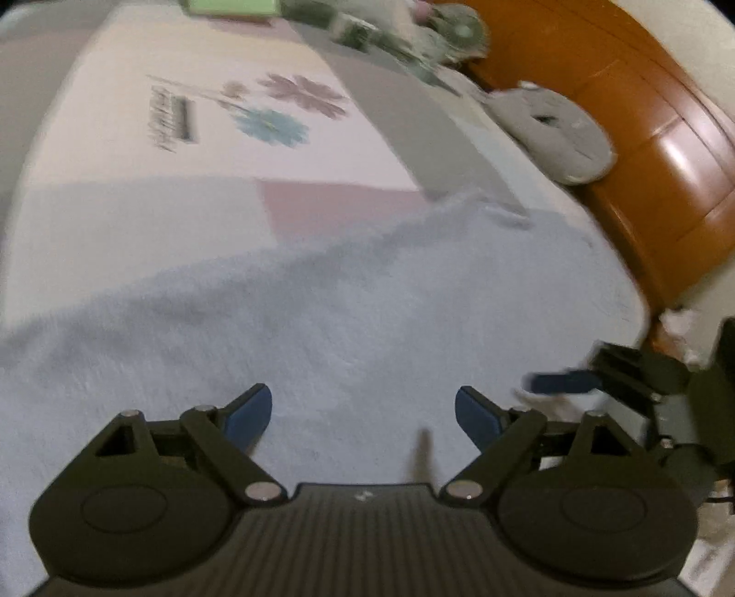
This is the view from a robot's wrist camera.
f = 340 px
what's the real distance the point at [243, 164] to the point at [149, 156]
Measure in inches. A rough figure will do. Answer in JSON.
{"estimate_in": 3}
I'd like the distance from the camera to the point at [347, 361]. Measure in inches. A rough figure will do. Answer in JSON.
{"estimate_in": 7}
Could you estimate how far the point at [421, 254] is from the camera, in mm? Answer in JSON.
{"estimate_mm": 263}
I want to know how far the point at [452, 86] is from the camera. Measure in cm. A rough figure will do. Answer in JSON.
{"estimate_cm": 75}
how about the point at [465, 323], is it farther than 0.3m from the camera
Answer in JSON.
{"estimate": false}
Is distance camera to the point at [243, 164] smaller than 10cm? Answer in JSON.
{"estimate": false}
